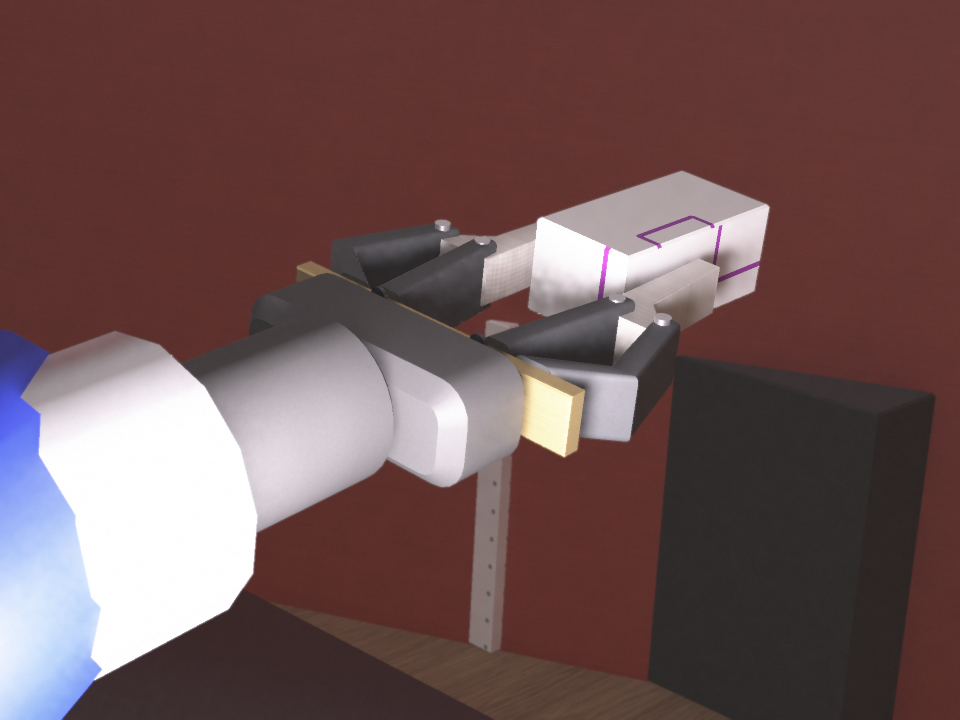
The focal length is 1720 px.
Is the box at <646, 242> farther from the camera than the spot at pixel <107, 500>?
yes
Give me the range from the camera to the spot at pixel <55, 545>.
316 mm
The spot at pixel <104, 510> from the box at <646, 242>, distance?
202 mm
Distance from camera: which is greater, the spot at pixel <104, 510> or the spot at pixel <500, 390>?
the spot at pixel <500, 390>
What's the camera's distance to the spot at pixel <776, 393>?
2660 mm
How far off is the spot at pixel <78, 351> from whoever took this picture?
360 mm
What's the distance to the spot at pixel <68, 671> from the camera position?
322 mm
